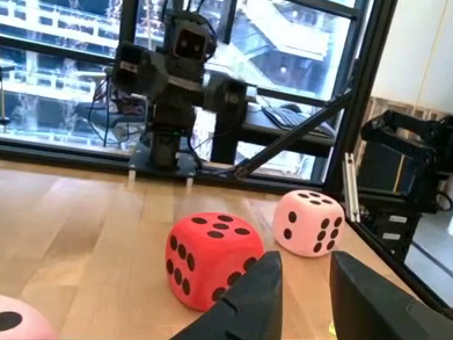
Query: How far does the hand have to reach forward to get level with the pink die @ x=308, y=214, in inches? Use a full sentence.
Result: Counting only the direction the gripper points, the pink die @ x=308, y=214 is ahead of the jaw tips by 13.1 inches.
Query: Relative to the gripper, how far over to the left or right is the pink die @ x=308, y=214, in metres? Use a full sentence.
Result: Measured left/right from the fingertips, the pink die @ x=308, y=214 sits 0.039 metres to the right.
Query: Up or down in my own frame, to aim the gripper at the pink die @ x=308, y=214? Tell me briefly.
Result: You'd move down.
